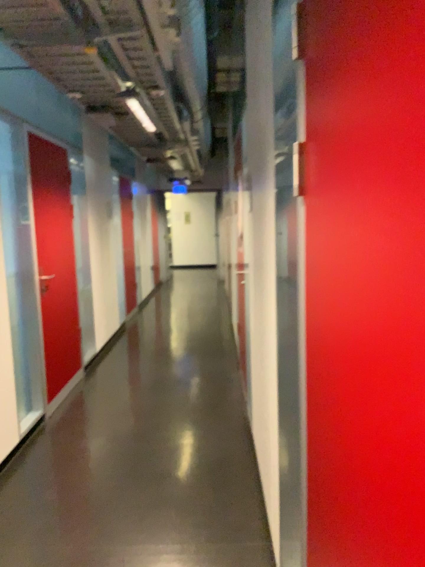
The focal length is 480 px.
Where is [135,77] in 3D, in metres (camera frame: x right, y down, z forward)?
(-0.47, -1.23, 2.94)

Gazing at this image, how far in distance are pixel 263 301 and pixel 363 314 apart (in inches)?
59.2

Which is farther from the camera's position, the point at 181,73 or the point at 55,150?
the point at 55,150

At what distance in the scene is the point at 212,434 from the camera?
3211 millimetres

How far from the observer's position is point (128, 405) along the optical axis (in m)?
3.80

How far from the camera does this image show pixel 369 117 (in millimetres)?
665

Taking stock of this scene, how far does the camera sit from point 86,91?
323 cm

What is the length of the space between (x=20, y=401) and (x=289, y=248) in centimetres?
229

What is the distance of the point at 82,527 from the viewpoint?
2275 millimetres

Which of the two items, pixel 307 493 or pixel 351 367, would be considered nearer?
pixel 351 367

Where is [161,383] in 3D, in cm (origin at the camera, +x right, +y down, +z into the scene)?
(-45, 96, 432)

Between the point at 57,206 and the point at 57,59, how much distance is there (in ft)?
5.07

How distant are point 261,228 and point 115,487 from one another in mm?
1634

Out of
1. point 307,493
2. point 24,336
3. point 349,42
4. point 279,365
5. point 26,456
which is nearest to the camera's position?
point 349,42

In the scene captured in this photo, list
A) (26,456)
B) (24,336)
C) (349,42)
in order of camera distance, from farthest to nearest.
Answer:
(24,336), (26,456), (349,42)

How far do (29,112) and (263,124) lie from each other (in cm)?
191

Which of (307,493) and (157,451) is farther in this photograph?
(157,451)

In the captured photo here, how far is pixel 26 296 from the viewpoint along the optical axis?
338cm

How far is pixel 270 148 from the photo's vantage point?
207cm

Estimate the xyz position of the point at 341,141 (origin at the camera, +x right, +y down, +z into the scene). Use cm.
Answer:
(21, -22, 77)

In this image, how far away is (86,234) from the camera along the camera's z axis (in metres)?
4.64

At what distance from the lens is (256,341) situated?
8.17 feet

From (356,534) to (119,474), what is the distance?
2.27 m
